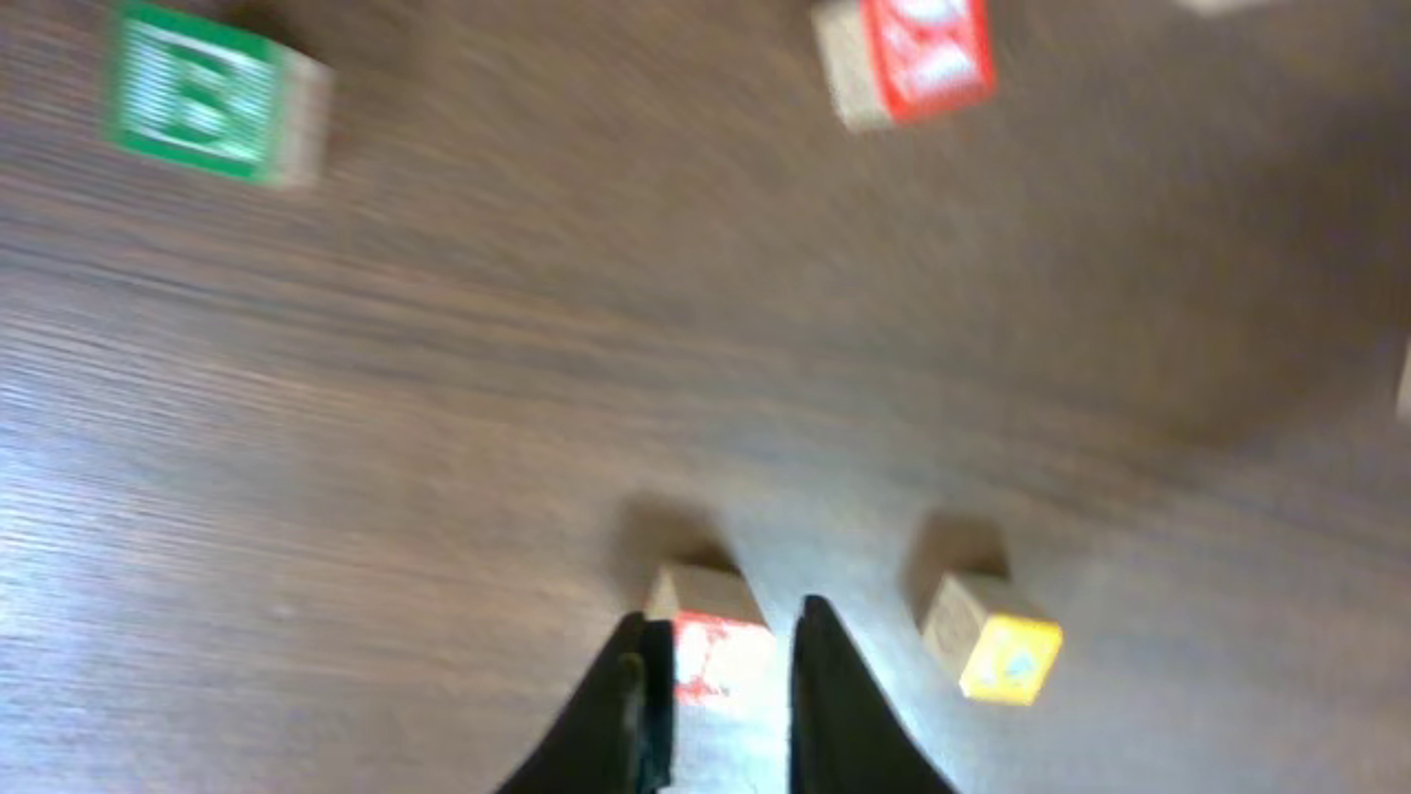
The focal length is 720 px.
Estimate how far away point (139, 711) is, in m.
0.22
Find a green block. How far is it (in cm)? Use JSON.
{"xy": [210, 89], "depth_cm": 15.0}
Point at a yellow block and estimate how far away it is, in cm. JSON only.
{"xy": [997, 653], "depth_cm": 23.9}
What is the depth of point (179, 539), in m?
0.21
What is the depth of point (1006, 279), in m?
0.23
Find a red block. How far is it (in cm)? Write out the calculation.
Pixel: (909, 54)
Edges: (824, 70), (991, 44)
Apparent size = sqrt((991 - 824)^2 + (70 - 44)^2) = 169 px
Real size: about 4.4 cm
Depth = focal length * real size / apparent size = 720 * 4.4 / 169 = 18.7 cm
